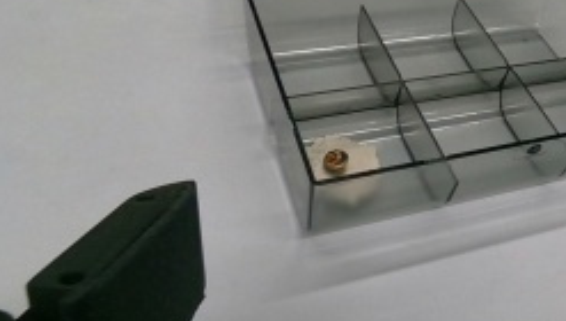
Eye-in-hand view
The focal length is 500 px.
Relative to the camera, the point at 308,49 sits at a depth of 27.8 centimeters.
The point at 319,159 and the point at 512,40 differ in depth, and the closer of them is the point at 319,159.
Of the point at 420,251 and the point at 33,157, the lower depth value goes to the point at 420,251.
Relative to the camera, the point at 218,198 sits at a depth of 21.8 centimeters.
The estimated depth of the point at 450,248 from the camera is 20.2 centimeters.
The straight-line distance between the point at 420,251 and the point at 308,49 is 13.2 centimeters.
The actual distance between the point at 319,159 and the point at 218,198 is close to 4.7 centimeters.
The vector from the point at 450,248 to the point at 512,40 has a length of 15.7 centimeters.
